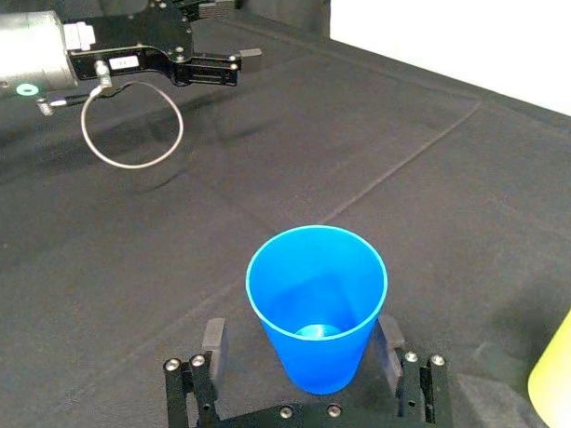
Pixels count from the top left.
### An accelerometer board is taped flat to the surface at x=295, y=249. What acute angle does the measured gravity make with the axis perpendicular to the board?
82°.

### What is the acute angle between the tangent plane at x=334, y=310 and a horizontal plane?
87°.

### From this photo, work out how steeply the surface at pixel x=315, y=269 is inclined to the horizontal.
84°.

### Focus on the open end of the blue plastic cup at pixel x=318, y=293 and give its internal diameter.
5.9 centimetres.

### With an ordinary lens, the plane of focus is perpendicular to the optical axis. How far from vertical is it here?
44°.

